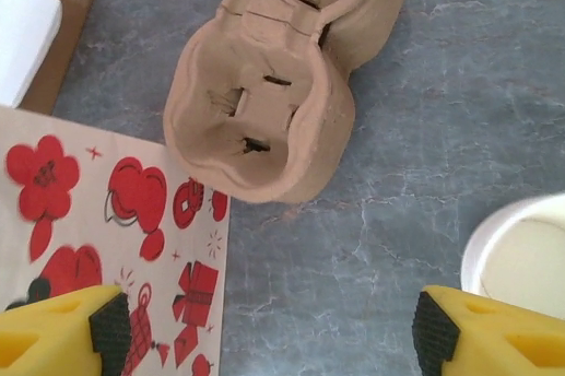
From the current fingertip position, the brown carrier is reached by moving 0.7 centimetres right, 1.2 centimetres up and 18.4 centimetres forward.
